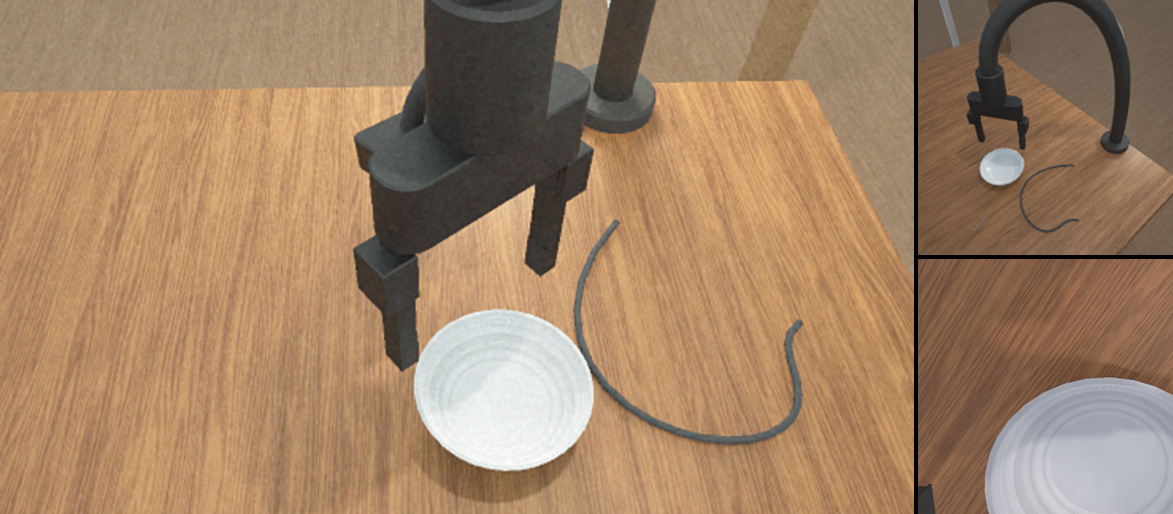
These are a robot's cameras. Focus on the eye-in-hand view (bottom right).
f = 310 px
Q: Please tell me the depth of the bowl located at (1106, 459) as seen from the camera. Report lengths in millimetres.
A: Looks like 193 millimetres.
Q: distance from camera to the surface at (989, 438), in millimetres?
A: I'd estimate 207 millimetres.
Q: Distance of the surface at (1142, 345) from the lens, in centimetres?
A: It's about 17.6 centimetres away.
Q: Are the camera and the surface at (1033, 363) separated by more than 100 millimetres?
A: Yep.
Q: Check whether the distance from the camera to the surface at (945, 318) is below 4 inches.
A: Nope.
